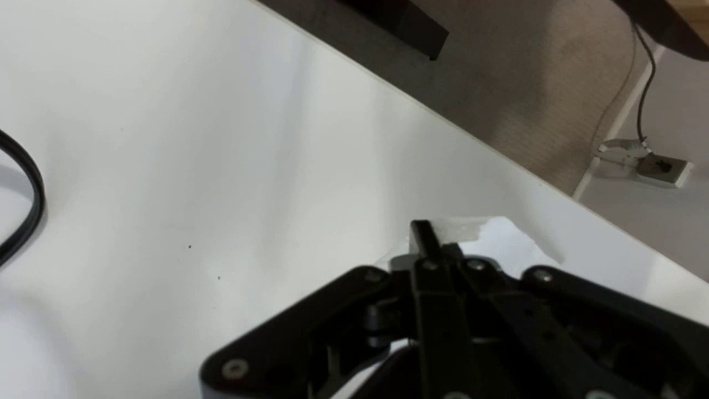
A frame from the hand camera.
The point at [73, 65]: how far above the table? 0.0 centimetres
